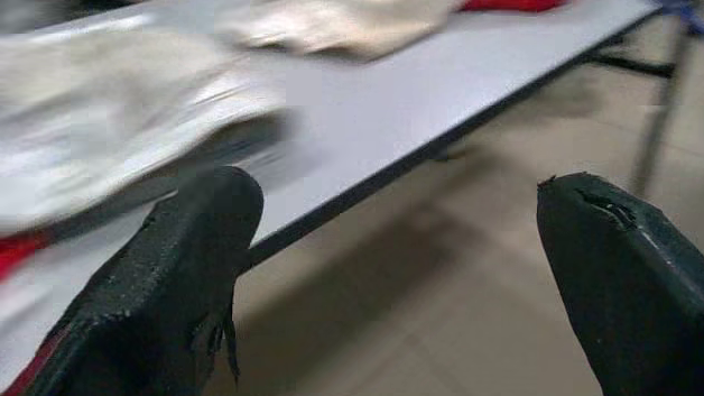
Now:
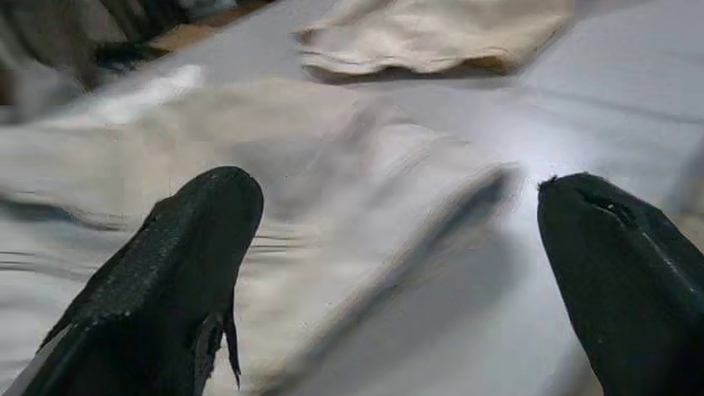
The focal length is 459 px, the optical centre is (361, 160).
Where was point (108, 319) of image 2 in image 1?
on the gripper
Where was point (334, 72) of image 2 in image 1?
[239, 39]
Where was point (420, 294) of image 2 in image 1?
hidden
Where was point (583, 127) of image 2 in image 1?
[388, 106]
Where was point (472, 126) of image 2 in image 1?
[316, 94]
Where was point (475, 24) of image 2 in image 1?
[360, 19]
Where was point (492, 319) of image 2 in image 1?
hidden
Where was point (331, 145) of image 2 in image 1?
[185, 83]
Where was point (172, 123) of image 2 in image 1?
[76, 50]
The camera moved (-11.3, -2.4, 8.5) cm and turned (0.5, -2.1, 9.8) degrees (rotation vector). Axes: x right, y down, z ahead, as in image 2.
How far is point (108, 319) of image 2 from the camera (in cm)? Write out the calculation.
Match in image 1: it moves with the camera, so can't triangulate
Depth ≈ 5.7 cm
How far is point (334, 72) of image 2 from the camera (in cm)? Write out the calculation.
Match in image 1: (239, 39)
Lens distortion: small
With the camera's turn undone = (239, 39) rotated by (-0.5, 2.1, -9.8) degrees = (239, 65)
Parallax in x = 239 − 334 = -95 px
Pixels from centre = 239 − 361 = -122 px
Depth = (focal length × move right − pixels from centre × move ahead) / parallax = (459 × (-11.3) − (-122) × 8.5) / (-95) = (-5186.7 − (-1037)) / (-95) = -4149.7 / (-95) = 43.7 cm
